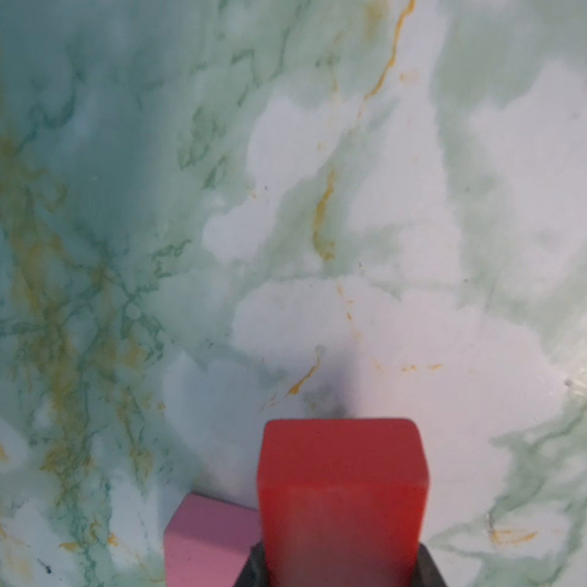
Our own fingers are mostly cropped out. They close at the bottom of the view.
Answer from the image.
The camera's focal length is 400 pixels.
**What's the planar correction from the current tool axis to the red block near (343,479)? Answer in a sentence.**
Shift it 2 millimetres to the right and 35 millimetres up.

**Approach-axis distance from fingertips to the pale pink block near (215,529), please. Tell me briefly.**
Around 19 millimetres forward.

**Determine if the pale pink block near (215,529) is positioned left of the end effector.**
Yes.

